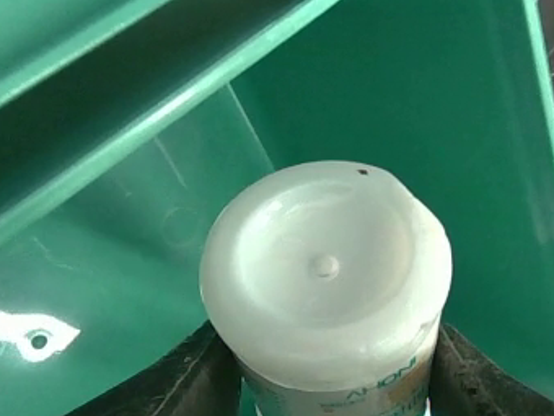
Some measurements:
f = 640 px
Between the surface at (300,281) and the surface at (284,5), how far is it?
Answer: The distance separating the surface at (284,5) and the surface at (300,281) is roughly 4.4 cm.
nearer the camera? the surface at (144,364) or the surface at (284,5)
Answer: Of the surface at (144,364) and the surface at (284,5), the camera is closer to the surface at (284,5).
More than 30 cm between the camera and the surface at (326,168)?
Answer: nope
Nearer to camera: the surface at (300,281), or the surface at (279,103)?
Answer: Between the surface at (300,281) and the surface at (279,103), the one that comes first in depth is the surface at (300,281).
